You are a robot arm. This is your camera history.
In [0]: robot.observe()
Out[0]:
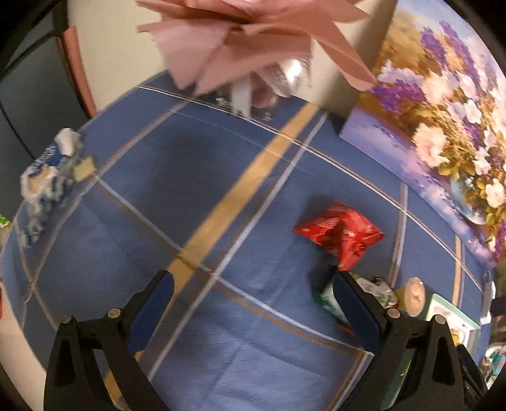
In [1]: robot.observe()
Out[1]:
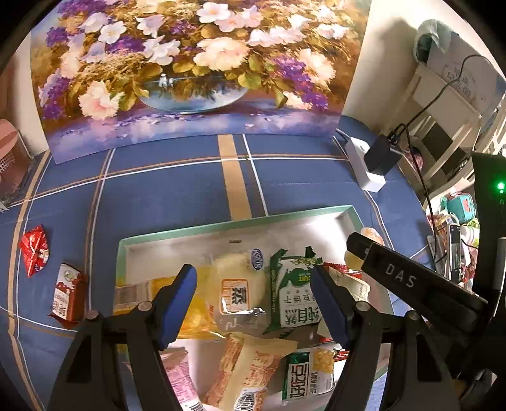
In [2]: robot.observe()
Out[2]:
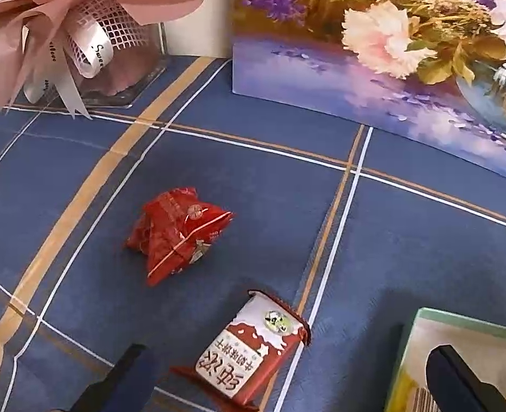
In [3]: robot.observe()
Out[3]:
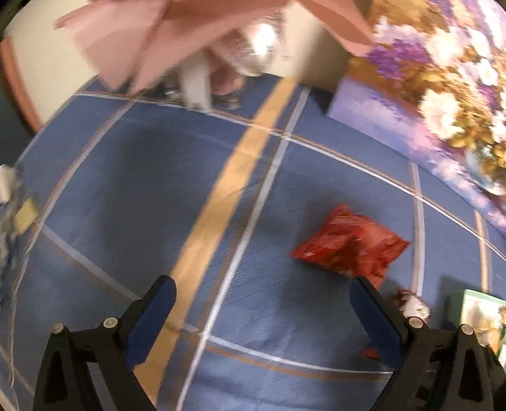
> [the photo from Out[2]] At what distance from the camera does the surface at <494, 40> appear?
0.210 m
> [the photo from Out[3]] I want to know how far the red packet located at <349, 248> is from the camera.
0.147 m
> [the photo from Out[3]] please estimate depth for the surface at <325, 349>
0.141 m
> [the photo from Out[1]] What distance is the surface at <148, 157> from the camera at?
0.265 m
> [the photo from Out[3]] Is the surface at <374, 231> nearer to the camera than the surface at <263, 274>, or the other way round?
the surface at <374, 231>
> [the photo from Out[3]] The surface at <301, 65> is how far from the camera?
0.294 m
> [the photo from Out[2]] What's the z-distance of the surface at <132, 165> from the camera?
0.313 m
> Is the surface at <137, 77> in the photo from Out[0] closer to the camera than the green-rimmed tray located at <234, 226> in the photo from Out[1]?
no
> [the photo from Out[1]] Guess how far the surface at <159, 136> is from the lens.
0.281 m
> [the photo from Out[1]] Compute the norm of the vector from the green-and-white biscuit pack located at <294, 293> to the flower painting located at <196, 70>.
0.306 m
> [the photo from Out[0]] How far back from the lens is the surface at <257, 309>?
0.175 m
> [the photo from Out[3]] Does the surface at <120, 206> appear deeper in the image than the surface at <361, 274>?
yes
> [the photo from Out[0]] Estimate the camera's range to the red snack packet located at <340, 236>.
0.174 m
